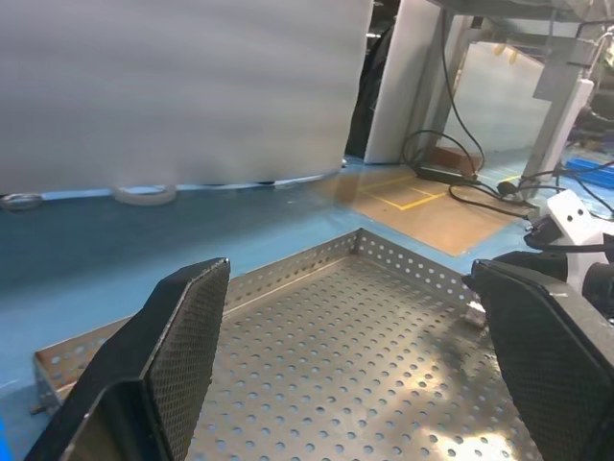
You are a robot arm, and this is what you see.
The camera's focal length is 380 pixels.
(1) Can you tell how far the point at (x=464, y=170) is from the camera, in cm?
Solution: About 105cm.
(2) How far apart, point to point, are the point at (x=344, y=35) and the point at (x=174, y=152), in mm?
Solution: About 398mm.
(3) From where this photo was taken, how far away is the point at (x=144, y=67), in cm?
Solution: About 52cm.
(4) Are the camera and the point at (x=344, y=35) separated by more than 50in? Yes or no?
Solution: No.
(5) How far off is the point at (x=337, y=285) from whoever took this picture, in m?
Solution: About 0.46m.
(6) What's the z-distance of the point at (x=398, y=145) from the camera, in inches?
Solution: About 43in.
